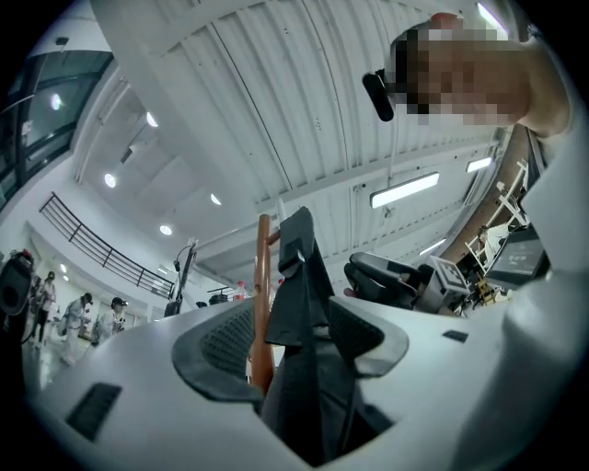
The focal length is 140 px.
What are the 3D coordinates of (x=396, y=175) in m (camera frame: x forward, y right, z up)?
(1.440, 1.283, 0.737)

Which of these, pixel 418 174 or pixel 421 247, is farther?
pixel 421 247

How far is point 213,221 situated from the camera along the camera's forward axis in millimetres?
1690

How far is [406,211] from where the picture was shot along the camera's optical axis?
7.501 ft

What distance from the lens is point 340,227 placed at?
2.302m

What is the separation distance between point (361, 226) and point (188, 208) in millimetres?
2691

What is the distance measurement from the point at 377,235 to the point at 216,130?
3171 mm

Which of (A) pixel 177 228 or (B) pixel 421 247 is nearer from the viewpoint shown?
(A) pixel 177 228

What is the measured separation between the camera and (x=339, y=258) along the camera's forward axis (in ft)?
9.743

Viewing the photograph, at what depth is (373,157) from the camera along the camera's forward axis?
1422 mm

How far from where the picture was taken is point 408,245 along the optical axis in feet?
11.248

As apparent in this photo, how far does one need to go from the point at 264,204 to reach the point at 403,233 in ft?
10.252

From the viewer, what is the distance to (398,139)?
1248 mm

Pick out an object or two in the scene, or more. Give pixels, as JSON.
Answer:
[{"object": "pole", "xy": [261, 303]}, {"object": "thick black strap", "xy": [299, 258]}]

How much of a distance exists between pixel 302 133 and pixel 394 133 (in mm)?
1099

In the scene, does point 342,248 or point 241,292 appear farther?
point 342,248

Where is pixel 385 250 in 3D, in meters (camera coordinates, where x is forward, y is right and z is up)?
(3.289, 2.418, -0.449)

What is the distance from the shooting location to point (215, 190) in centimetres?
138.6
